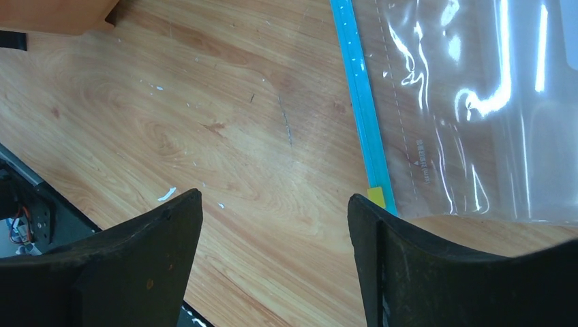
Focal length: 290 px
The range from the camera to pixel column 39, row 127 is 16 in.
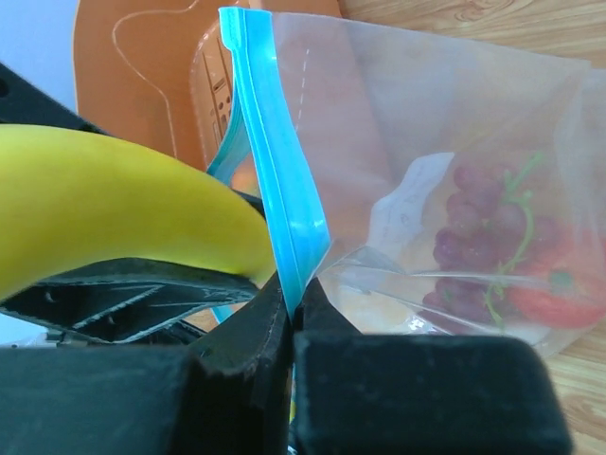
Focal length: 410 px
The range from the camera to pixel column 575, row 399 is 11 in.
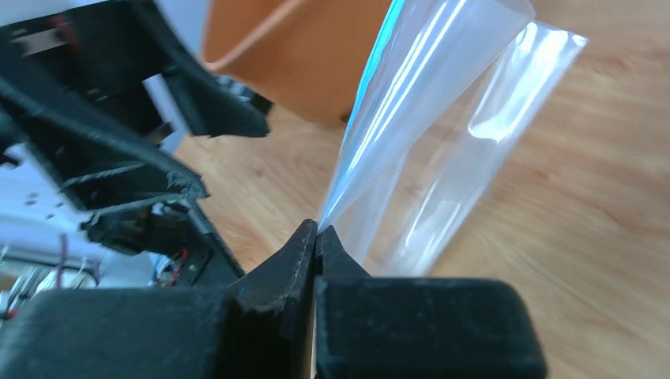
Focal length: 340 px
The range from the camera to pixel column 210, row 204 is 23 in.
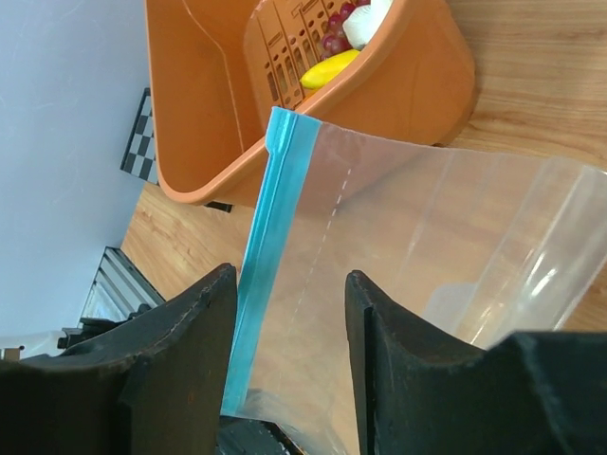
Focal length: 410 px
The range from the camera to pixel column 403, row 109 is 11 in.
